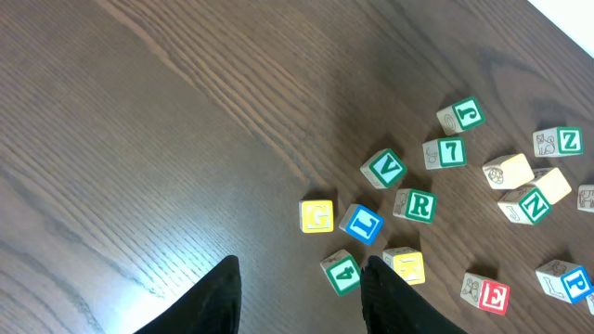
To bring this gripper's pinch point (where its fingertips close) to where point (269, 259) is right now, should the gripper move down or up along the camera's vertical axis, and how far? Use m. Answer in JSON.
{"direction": "down", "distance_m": 0.062}

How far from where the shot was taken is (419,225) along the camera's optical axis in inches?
13.02

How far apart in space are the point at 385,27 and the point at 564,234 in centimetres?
31.7

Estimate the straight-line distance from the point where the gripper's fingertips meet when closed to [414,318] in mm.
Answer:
44

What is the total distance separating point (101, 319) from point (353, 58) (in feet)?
1.234

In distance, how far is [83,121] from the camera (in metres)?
0.307

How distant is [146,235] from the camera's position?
30.3cm

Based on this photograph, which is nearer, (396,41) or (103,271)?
(103,271)

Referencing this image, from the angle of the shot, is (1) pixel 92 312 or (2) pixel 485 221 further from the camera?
(2) pixel 485 221

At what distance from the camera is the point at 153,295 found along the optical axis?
0.300m

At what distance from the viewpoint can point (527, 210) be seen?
312mm

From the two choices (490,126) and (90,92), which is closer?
(90,92)

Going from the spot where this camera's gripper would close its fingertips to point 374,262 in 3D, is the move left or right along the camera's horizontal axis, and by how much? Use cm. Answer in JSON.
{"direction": "right", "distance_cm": 2.3}

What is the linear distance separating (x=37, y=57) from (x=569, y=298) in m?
0.601

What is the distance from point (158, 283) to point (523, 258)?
399mm

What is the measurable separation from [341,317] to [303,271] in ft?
0.206

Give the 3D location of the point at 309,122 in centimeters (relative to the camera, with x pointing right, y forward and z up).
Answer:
(1.1, 32.9, 4.8)

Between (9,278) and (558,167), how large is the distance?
0.599m

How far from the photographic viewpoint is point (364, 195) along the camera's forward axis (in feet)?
1.075

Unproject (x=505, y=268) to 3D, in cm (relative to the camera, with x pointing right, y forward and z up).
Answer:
(23.2, 33.6, -11.4)

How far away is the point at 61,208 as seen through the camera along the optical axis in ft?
0.978

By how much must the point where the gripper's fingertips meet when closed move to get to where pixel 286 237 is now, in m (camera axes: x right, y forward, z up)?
(-0.013, 0.221, -0.039)

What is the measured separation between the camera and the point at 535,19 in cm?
36.5

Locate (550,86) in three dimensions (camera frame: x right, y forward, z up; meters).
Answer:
(0.304, 0.360, 0.097)

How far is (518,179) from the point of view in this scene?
12.35 inches
